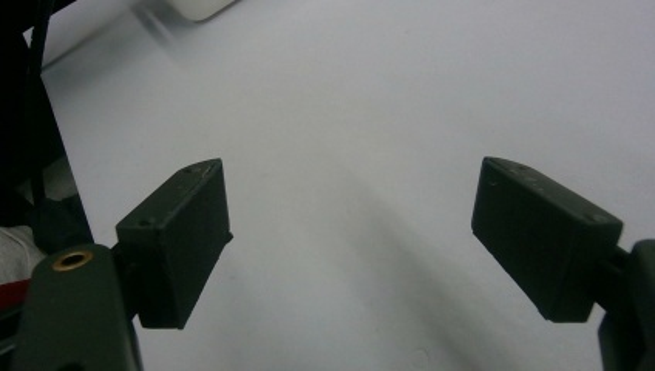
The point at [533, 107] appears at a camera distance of 7.0 inches.
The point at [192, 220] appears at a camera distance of 3.1 inches.
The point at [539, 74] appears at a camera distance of 7.4 inches.
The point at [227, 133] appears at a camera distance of 9.0 inches.
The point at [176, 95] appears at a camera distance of 10.6 inches.
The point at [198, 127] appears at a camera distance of 9.4 inches.
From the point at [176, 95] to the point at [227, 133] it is 3.1 inches.
